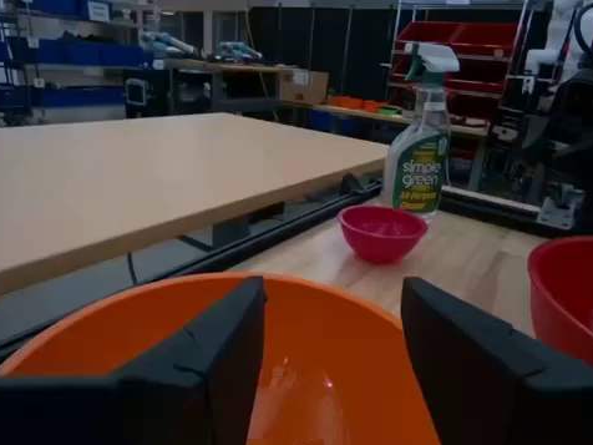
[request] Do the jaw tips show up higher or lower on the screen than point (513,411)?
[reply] higher
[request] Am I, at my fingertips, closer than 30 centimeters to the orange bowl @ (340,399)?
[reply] yes
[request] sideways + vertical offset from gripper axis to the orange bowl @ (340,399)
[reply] 1.3 centimeters right, then 14.2 centimeters down
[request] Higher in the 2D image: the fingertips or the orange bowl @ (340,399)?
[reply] the fingertips
